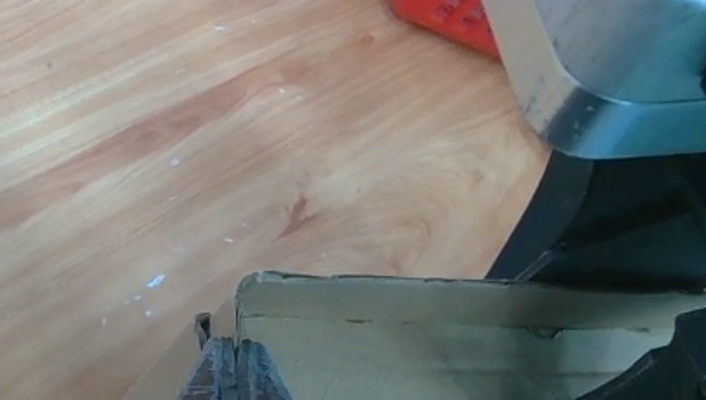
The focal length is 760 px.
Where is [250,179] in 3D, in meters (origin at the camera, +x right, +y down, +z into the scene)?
(-0.046, -0.009, 0.334)

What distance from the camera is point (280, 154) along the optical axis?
346 millimetres

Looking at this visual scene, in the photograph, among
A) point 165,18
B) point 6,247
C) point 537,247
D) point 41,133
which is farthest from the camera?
point 165,18

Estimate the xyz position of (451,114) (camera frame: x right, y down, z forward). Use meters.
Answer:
(0.049, -0.044, 0.411)

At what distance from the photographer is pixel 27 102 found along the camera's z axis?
0.292m

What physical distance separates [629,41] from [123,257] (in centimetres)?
25.2

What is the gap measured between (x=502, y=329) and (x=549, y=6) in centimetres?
12.9

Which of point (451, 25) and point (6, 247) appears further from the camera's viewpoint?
point (451, 25)

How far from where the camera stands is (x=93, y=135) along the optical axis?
0.992ft

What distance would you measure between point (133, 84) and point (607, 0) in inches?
11.03

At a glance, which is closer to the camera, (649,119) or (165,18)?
(649,119)

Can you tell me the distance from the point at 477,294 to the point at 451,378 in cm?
2.1

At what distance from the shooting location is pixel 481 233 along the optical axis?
1.285 ft

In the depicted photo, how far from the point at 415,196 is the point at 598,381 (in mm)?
185

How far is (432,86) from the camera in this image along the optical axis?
41.2 centimetres

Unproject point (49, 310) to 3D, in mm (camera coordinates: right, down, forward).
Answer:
(-113, 41, 267)

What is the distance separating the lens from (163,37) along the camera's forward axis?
33.7cm

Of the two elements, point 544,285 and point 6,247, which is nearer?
point 544,285

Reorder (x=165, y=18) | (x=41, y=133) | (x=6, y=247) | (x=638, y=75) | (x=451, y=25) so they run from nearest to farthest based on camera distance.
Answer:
1. (x=638, y=75)
2. (x=6, y=247)
3. (x=41, y=133)
4. (x=165, y=18)
5. (x=451, y=25)

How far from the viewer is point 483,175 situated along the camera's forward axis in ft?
1.335

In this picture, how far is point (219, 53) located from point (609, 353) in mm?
220

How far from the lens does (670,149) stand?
0.082 m

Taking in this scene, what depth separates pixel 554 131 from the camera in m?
0.079
